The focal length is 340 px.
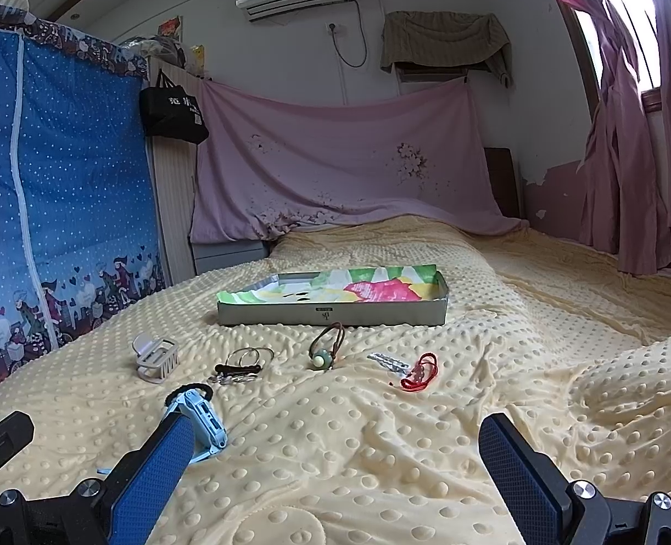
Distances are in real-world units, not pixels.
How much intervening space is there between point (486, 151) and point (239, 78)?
1.639m

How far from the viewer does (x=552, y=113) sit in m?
1.256

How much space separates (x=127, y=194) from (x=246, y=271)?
2.448 feet

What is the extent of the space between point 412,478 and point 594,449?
6.20 inches

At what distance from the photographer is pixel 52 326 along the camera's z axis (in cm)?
74.1

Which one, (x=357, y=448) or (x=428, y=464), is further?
(x=357, y=448)

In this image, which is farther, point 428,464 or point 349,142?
point 349,142

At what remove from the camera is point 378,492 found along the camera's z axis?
166mm

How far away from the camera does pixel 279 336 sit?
42.2 centimetres

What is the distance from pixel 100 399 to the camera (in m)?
0.289

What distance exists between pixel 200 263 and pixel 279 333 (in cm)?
145.3

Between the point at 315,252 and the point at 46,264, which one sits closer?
the point at 46,264

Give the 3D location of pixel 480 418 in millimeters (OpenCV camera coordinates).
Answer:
(111, 107, 221)

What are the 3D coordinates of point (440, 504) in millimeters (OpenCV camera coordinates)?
(58, 122, 143)

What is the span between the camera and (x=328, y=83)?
1904 millimetres

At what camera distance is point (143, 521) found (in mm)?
59

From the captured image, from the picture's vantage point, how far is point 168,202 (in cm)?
155.3
